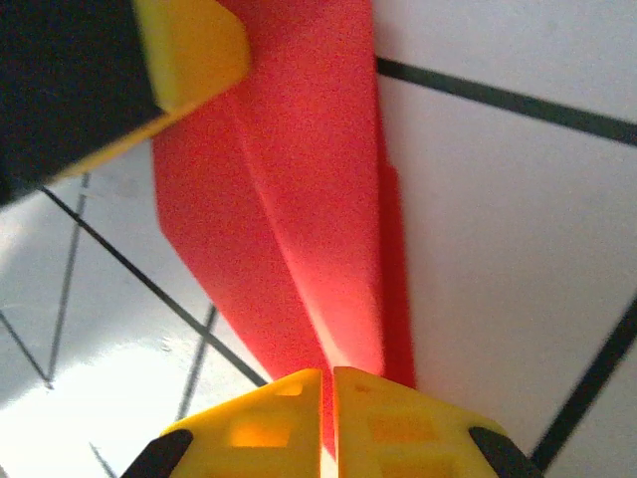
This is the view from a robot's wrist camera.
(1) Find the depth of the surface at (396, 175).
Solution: 10 centimeters
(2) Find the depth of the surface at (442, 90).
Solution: 9 centimeters
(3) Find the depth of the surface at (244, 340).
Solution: 13 centimeters
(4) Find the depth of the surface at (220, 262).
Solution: 13 centimeters
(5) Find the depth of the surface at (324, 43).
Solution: 10 centimeters
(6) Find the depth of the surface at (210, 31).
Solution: 10 centimeters
